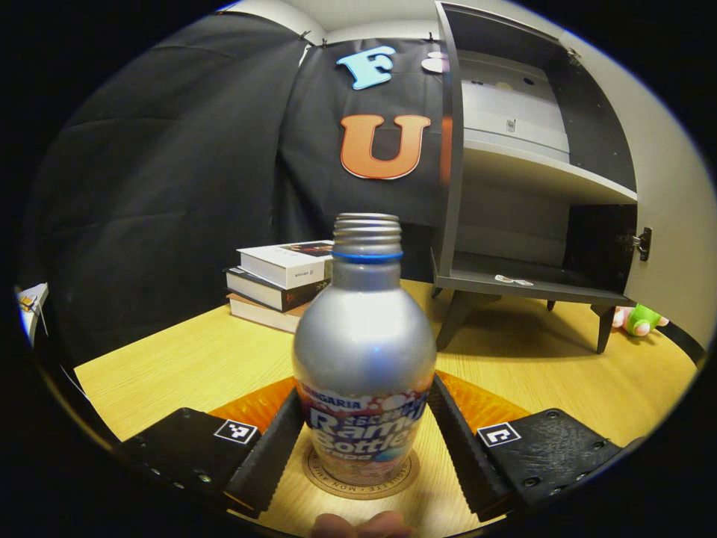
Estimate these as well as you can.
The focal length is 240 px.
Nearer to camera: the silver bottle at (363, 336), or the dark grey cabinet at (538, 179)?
the silver bottle

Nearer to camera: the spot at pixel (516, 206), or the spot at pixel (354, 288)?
the spot at pixel (354, 288)

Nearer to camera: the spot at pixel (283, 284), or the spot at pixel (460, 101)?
the spot at pixel (460, 101)

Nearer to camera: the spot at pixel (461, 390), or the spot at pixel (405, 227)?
the spot at pixel (461, 390)

